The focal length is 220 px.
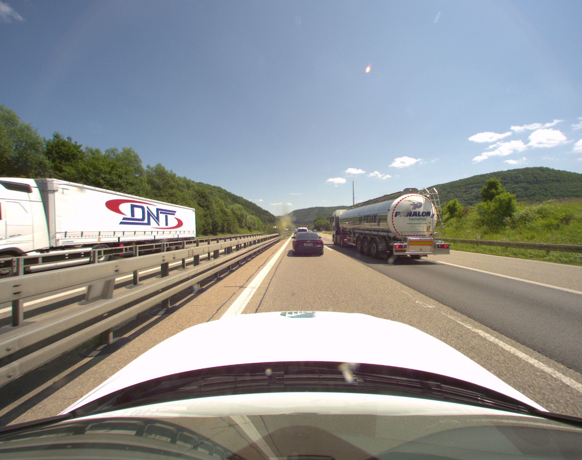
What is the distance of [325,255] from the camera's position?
43.0 feet

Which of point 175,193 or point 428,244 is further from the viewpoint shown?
point 175,193

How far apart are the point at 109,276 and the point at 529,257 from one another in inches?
633

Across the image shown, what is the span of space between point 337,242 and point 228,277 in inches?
620

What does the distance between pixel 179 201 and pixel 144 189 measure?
702cm

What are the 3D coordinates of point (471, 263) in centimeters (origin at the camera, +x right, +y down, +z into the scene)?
(775, 149, 955)

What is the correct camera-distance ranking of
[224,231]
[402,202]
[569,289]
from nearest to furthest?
[569,289] → [402,202] → [224,231]

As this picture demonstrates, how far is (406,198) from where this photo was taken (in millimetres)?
9322

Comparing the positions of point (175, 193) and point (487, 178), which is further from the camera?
point (175, 193)

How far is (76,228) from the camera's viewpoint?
10.5 metres

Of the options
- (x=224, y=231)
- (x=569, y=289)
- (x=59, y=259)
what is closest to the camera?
(x=59, y=259)

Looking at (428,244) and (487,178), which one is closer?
(428,244)

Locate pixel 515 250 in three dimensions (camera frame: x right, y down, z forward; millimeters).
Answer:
(11937, 1168, 11784)

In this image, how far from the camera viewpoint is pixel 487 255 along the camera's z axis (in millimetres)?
12246

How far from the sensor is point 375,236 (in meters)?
11.1

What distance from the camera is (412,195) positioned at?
949cm

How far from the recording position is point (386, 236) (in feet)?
37.7

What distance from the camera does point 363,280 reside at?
6430 mm

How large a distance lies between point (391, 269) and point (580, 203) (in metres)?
17.2

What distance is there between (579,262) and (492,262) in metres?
2.99

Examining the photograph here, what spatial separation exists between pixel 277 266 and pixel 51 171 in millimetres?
35239

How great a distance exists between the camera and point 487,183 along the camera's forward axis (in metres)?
29.8

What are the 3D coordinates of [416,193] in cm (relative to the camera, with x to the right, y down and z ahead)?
(522, -147, 934)
